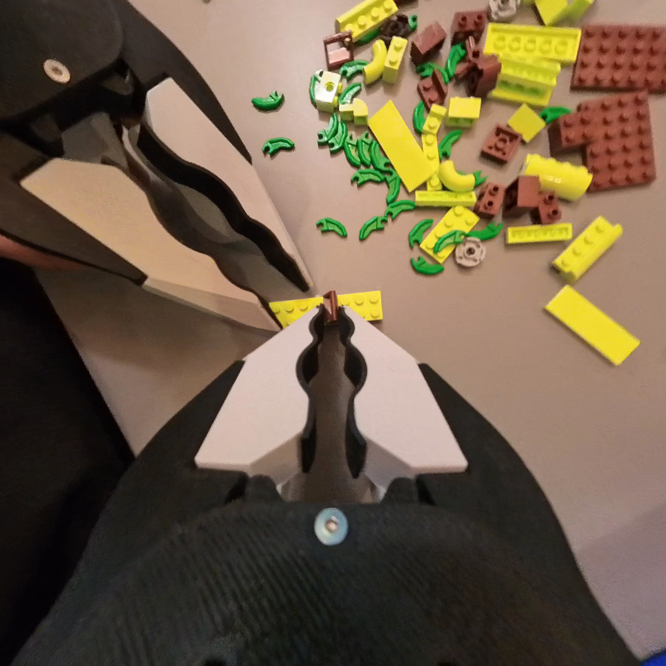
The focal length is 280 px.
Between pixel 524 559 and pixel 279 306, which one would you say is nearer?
pixel 524 559

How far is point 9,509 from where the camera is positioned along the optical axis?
14.6 cm

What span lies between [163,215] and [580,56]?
0.253 meters

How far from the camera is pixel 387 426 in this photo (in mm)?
73

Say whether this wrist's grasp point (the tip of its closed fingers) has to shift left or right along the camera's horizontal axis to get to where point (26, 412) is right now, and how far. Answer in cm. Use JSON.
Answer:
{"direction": "left", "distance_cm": 17.4}

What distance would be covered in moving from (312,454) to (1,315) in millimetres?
216

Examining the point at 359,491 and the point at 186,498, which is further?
the point at 359,491

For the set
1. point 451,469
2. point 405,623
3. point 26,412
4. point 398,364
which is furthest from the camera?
point 26,412

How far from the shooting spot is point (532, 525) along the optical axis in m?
0.054

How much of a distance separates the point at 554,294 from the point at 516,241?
0.037 meters

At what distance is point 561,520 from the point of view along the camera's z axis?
0.157m

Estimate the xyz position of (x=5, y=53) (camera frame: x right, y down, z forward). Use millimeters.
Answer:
(-94, -80, 80)

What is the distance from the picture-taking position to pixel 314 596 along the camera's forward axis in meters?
0.042

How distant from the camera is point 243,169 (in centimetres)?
12.6

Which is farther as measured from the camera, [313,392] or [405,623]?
[313,392]

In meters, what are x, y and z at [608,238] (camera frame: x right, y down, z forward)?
(0.143, -0.049, 0.145)

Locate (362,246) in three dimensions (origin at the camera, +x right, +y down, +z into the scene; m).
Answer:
(0.018, -0.051, 0.167)

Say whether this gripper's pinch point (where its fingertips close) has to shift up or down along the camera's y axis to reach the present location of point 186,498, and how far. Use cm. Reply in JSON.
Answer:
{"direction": "down", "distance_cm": 4.8}

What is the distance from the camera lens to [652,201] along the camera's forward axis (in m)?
0.151

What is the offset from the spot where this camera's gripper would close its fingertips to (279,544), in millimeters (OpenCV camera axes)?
(-9, 50, -105)

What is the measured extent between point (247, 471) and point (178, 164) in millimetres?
118

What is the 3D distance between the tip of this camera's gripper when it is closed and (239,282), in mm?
64

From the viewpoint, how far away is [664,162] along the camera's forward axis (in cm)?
15.0

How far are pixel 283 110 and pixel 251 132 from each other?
0.92 inches

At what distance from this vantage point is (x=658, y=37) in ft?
0.480

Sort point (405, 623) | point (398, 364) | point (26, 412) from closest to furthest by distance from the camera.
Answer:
point (405, 623) < point (398, 364) < point (26, 412)

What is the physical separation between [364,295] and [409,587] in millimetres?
136
